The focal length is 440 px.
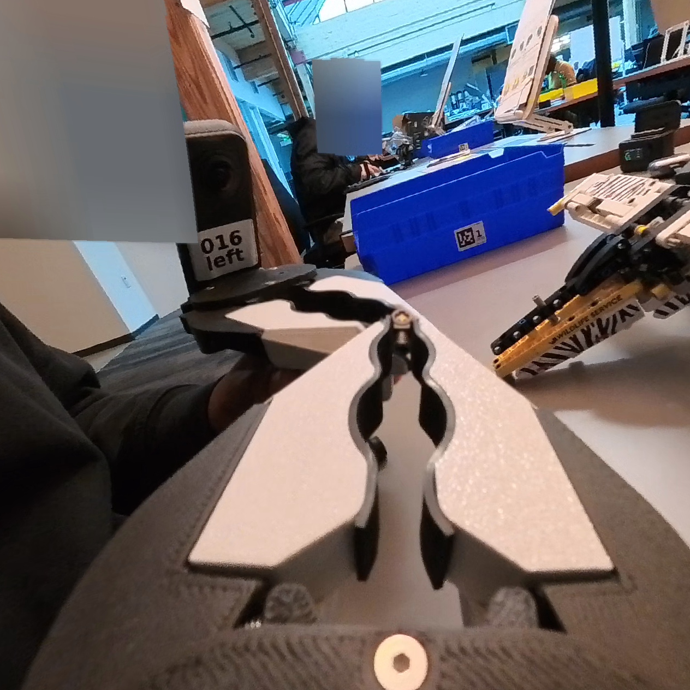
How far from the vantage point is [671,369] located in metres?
0.24

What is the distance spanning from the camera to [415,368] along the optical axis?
4.97 inches

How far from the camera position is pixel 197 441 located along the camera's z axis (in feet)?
1.06

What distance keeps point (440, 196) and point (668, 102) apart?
0.47 m

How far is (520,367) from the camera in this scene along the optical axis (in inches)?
11.09

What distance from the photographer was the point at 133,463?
345 mm

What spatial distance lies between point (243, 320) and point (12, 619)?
0.17 metres

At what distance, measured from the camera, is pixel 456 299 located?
0.47 metres

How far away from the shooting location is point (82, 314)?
4.17 m

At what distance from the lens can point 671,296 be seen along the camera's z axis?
0.788ft

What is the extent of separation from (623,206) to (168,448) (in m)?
0.36

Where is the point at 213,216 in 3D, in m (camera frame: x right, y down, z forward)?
(-0.068, -0.069, 0.254)

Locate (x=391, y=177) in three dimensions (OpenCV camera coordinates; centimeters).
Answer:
(23.2, -76.2, 202.6)

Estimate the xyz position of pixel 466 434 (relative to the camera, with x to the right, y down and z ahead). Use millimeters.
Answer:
(25, 18, 84)

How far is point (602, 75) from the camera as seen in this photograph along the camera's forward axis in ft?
4.76
